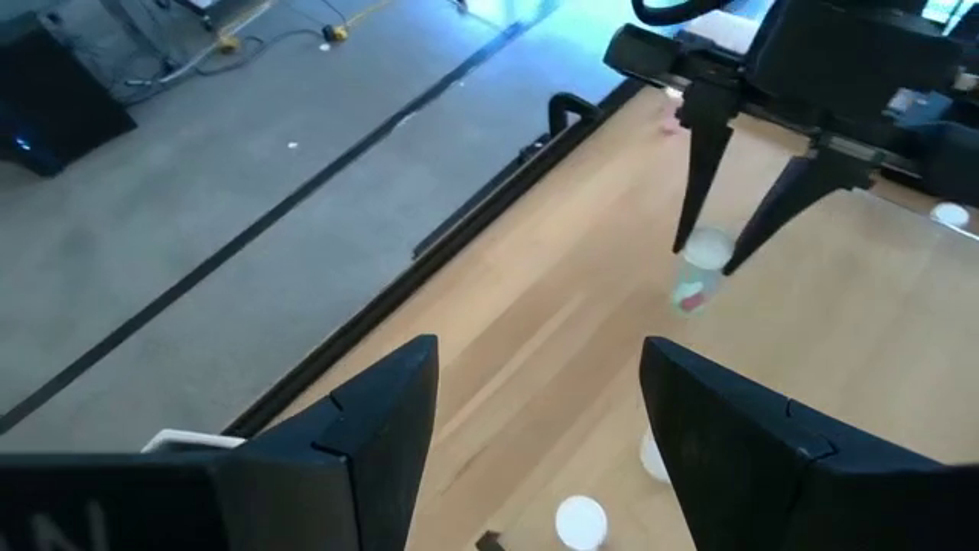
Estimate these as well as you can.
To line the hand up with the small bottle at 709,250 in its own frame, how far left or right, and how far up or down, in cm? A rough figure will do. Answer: right by 11 cm, down by 2 cm
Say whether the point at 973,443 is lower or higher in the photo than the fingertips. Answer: lower
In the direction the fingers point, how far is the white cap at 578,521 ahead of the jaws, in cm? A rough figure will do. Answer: 10 cm
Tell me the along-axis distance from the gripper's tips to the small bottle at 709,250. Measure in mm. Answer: 160 mm
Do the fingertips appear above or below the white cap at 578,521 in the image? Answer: above
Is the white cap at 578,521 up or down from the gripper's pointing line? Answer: down
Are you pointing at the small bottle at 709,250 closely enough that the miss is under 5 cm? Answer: no
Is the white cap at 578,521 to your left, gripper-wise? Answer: no
